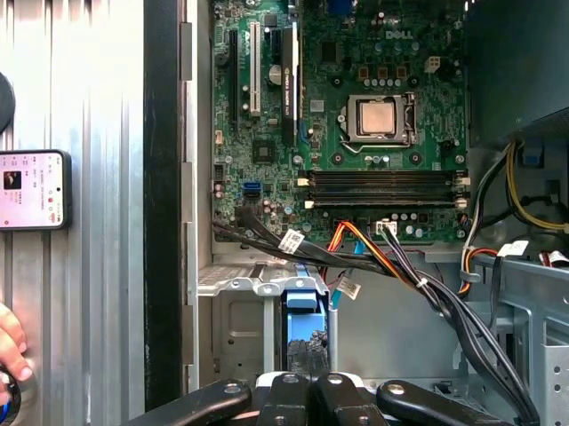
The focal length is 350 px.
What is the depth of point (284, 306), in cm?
20.1
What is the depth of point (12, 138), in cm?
35.4
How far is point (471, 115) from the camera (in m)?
0.345
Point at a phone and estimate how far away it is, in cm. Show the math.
Pixel: (34, 188)
Edges: (36, 150), (36, 229)
Span in the image = 229 - 150 = 79 px
Real span ~ 7.8 cm
Distance = focal length * real span / span in the image = 350 * 7.8 / 79 = 34.6 cm
